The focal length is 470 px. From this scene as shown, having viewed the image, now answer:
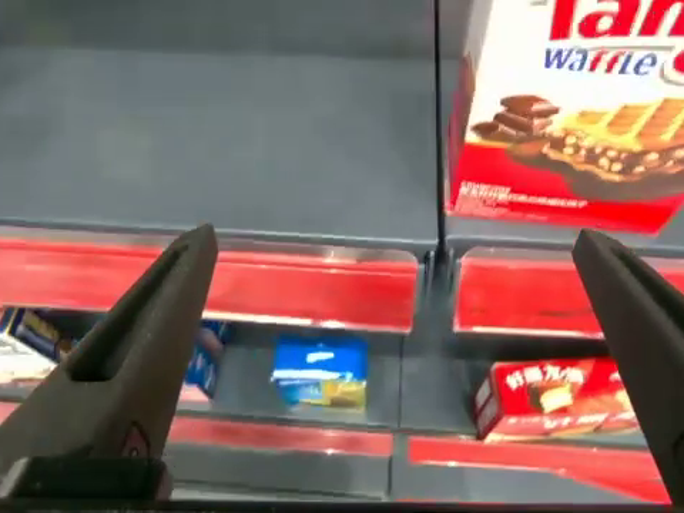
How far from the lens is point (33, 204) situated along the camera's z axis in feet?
0.795

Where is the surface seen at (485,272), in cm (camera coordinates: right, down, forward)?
(6.6, 0.8, 21.0)

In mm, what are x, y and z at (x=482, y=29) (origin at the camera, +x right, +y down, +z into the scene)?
(45, -73, 146)

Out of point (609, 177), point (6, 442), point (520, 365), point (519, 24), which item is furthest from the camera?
point (520, 365)

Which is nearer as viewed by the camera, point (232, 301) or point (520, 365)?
point (232, 301)

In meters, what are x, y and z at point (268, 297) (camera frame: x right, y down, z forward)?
(-0.036, 0.020, 0.234)

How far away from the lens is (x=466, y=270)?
21.1 centimetres

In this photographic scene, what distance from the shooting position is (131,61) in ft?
0.976

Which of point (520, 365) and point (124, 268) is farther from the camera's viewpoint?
point (520, 365)

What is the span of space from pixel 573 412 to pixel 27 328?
1.926ft

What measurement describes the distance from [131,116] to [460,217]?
19.5 cm

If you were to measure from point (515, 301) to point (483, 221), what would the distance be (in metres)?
0.041

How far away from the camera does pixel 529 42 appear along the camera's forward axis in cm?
13.9

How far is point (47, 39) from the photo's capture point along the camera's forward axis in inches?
12.43

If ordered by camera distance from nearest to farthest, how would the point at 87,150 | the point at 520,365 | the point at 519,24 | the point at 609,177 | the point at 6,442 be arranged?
the point at 6,442 → the point at 519,24 → the point at 609,177 → the point at 87,150 → the point at 520,365

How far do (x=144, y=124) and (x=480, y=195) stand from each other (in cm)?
19.1

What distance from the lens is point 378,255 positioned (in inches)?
8.55

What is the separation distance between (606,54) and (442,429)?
1.630ft

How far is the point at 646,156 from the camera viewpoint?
16.9 cm

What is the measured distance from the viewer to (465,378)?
1.909 feet

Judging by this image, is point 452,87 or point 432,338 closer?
point 452,87

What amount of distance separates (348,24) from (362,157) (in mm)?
119

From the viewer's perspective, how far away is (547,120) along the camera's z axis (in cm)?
16.2
